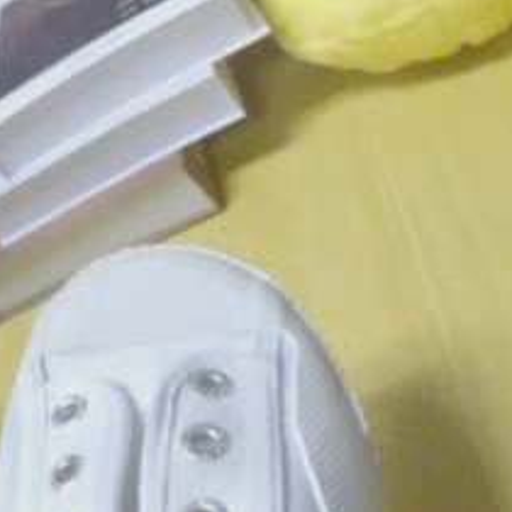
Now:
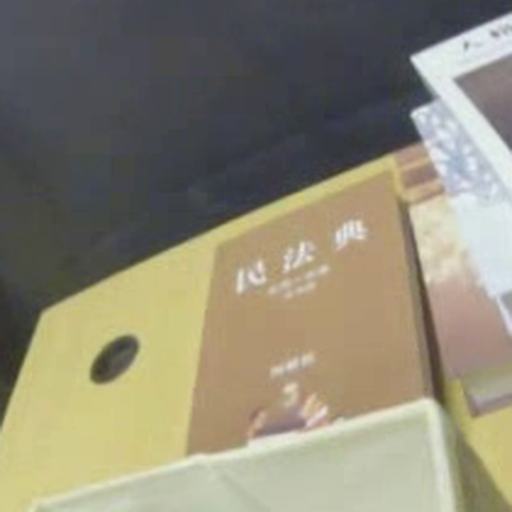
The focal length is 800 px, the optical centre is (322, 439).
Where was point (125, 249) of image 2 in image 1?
out of view
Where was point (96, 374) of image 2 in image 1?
out of view
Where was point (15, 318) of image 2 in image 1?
out of view
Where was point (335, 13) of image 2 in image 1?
out of view
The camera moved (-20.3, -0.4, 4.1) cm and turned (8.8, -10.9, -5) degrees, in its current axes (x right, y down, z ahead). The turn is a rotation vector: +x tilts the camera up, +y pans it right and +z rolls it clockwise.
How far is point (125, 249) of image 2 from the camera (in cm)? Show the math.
Match in image 1: out of view, so can't triangulate
Estimated depth ≈ 99.4 cm
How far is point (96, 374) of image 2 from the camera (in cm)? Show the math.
Match in image 1: out of view, so can't triangulate
Estimated depth ≈ 73.2 cm
